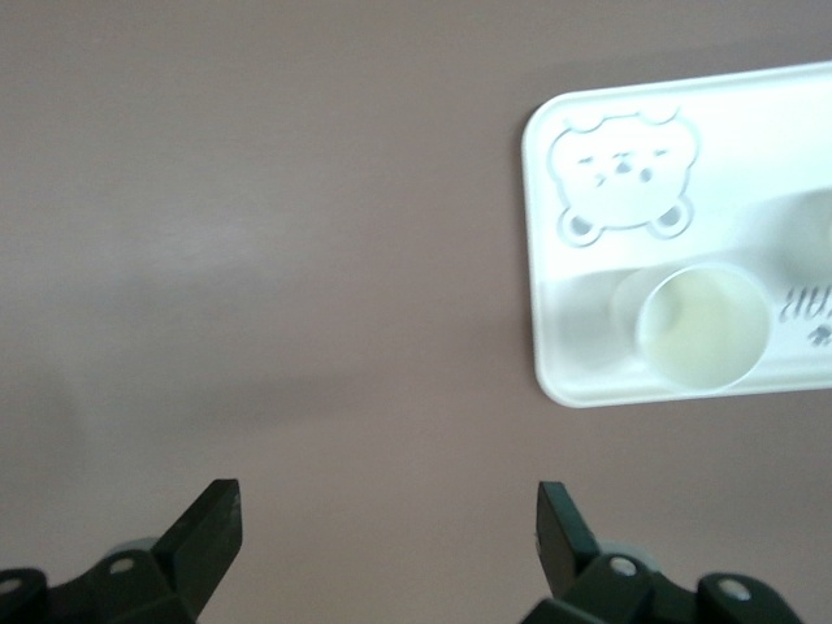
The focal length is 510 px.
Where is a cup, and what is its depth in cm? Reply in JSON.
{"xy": [694, 319], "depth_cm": 36.8}
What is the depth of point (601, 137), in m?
0.35
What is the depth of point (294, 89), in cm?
35.6
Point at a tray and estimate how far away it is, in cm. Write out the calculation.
Position in the image: (703, 169)
Edges: (674, 82), (695, 397)
Size in pixels = √((695 - 674)² + (397 - 82)²) = 316 px
True size ≈ 21.1 cm
Distance from the camera = focal length × true size / size in pixels = 510 × 21.1 / 316 = 34.1 cm
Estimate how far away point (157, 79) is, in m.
0.36
